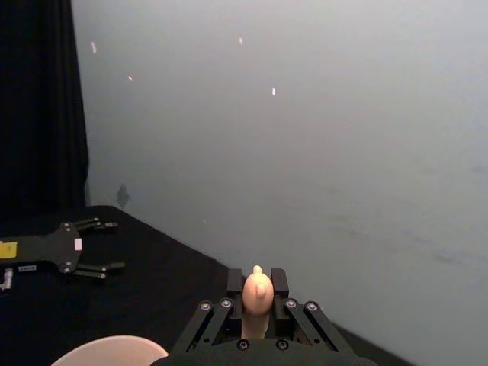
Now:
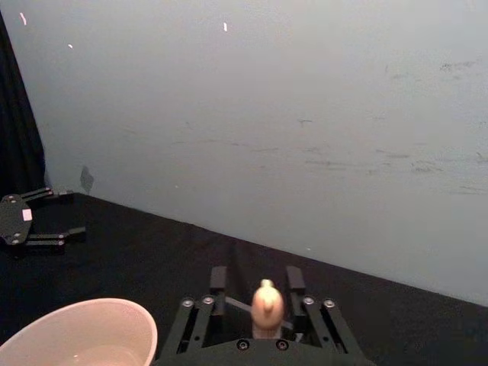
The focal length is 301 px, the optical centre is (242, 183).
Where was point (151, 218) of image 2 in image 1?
[177, 246]
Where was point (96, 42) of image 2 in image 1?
[153, 80]
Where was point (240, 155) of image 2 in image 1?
[269, 206]
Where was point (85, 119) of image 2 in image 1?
[131, 143]
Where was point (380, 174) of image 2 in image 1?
[399, 252]
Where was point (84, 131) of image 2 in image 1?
[128, 154]
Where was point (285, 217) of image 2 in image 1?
[303, 272]
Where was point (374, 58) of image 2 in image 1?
[406, 147]
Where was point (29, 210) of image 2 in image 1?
[80, 240]
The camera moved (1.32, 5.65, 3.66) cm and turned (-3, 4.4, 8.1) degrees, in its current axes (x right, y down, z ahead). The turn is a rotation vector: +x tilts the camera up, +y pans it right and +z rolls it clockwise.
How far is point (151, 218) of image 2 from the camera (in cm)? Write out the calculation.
In image 1: (177, 246)
Lens distortion: small
Without the rotation = (177, 246) rotated by (3, -4.4, -8.1) degrees = (162, 241)
Parallax in y = 241 - 218 = 23 px
Pixels from centre = 241 - 183 = 58 px
Depth = (focal length · move down - pixels from centre · move ahead) / parallax = (301 · 5.65 - 58 · 3.66) / 23 = (1700.65 - 212.28) / 23 = 1488.37 / 23 = 64.7 cm
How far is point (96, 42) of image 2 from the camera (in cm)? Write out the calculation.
In image 1: (153, 80)
Lens distortion: small
Without the rotation = (153, 80) rotated by (3, -4.4, -8.1) degrees = (110, 75)
Parallax in y = 75 - 42 = 33 px
Pixels from centre = 75 - 183 = -108 px
Depth = (focal length · move down - pixels from centre · move ahead) / parallax = (301 · 5.65 - (-108) · 3.66) / 33 = (1700.65 - (-395.28)) / 33 = 2095.93 / 33 = 63.5 cm
